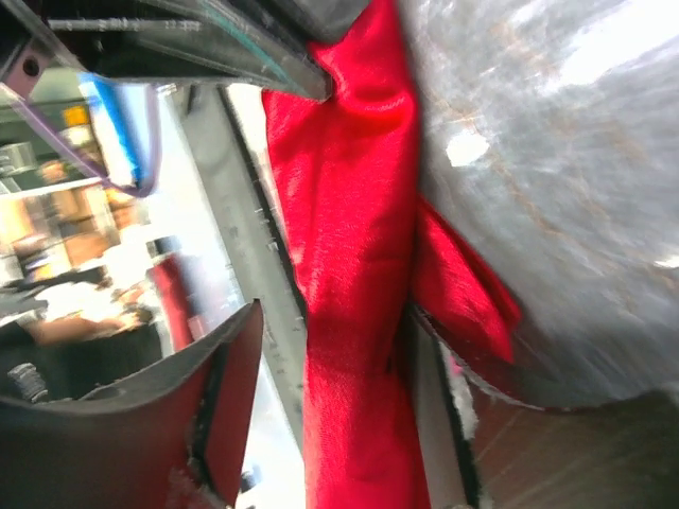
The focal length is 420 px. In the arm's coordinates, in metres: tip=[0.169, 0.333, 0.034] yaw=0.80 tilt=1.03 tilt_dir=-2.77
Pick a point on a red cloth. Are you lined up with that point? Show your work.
Red cloth: pixel (368, 244)
Where the gripper would land if lowered straight down: (332, 313)
Offset right in the picture ≈ 0.012 m
Offset up in the picture ≈ 0.030 m
Picture right, in the arm's axes = (cos(yaw), sin(yaw)) = (cos(0.80), sin(0.80)) = (0.697, 0.717)
Picture up, in the arm's axes = (-sin(yaw), cos(yaw)) = (-0.717, 0.697)
Move = offset right * picture right + offset up * picture up = 0.012 * (0.697, 0.717) + 0.030 * (-0.717, 0.697) = (-0.013, 0.030) m
New position = tip + move = (0.169, 0.333) + (-0.013, 0.030) = (0.156, 0.363) m
Length of the move = sqrt((-0.013)^2 + 0.030^2) = 0.033 m
Lined up (within 0.02 m)? 0.033 >= 0.02, so no
